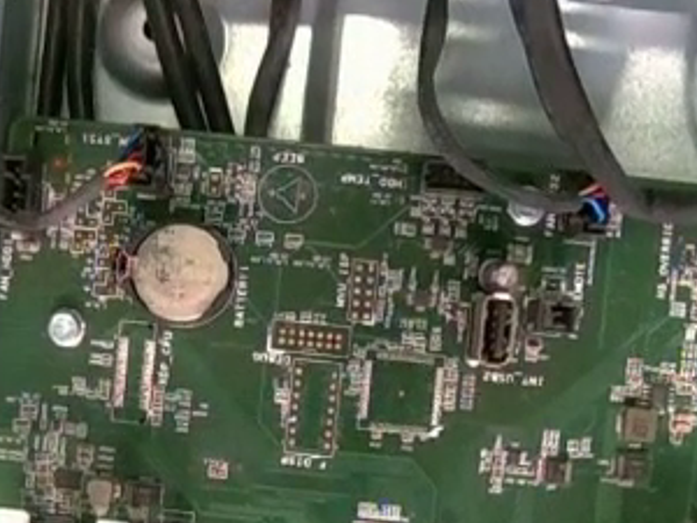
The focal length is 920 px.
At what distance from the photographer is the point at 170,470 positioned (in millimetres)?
193

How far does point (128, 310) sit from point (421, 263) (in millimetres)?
63

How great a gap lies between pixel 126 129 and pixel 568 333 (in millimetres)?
103

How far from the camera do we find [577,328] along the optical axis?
0.643 ft

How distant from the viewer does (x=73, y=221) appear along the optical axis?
19.6 centimetres

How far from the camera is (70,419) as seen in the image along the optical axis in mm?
193

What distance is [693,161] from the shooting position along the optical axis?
21.3 centimetres

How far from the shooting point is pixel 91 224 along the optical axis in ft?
0.64

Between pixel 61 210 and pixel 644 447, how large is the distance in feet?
0.43

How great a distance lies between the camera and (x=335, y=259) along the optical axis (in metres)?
0.20

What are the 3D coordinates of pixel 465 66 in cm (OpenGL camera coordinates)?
(2.6, 4.4, -21.4)

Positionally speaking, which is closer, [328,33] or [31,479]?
[31,479]

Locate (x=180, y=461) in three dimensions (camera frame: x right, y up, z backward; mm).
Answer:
(-36, -43, -193)

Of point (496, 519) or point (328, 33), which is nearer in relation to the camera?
point (496, 519)

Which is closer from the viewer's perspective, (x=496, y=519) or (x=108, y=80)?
(x=496, y=519)

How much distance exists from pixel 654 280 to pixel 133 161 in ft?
0.36

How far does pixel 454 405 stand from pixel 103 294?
78 millimetres

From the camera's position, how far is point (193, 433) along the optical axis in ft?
0.63

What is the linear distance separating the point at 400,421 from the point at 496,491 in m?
0.03

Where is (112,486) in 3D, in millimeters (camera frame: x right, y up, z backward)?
(-50, -48, -192)

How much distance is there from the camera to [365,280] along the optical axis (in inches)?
7.71
